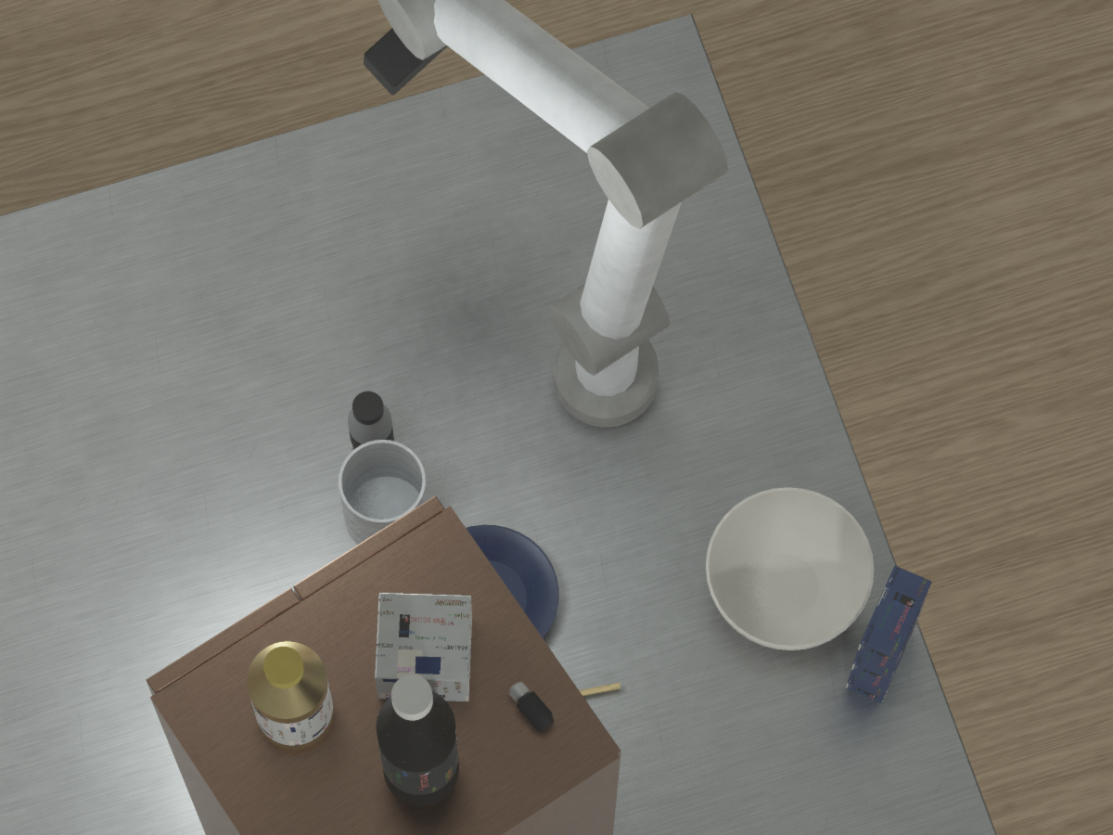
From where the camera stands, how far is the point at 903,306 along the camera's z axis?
4.545 metres

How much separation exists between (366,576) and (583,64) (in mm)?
479

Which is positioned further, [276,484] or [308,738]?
[276,484]

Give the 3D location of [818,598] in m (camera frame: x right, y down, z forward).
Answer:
(0.258, 0.178, 3.460)

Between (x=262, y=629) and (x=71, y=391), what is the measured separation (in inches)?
30.50

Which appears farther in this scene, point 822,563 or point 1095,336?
point 1095,336

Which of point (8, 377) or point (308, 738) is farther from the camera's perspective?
point (8, 377)

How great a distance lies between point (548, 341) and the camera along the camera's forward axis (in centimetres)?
355.2

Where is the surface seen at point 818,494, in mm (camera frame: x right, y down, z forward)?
(255, 75, 3431)

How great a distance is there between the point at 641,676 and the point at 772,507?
8.25 inches

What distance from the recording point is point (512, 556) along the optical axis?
3468 mm

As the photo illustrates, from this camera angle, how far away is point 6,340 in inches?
139.73

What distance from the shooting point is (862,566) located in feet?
11.256

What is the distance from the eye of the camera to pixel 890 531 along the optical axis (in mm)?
4445

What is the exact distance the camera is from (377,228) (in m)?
3.592

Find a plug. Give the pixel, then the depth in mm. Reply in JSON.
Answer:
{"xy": [531, 706], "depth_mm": 2787}

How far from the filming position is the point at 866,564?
3.421 metres

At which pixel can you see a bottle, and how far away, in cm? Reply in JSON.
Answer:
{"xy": [290, 695], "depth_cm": 268.5}

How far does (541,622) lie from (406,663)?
69.6cm
